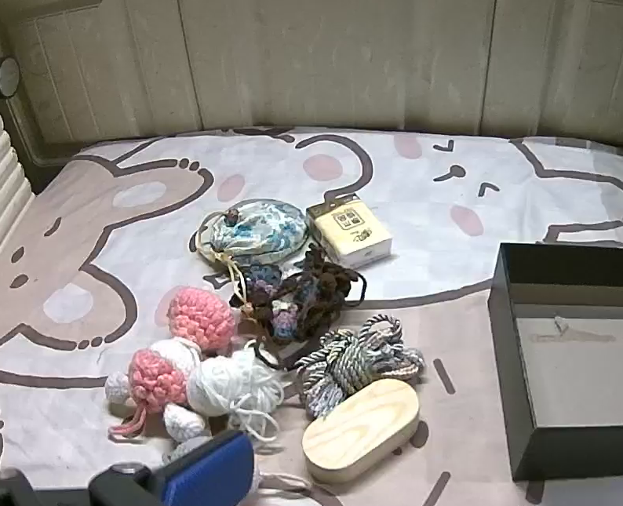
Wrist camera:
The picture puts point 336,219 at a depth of 21 inches.
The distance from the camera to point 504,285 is 16 inches.
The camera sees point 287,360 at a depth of 17 inches.
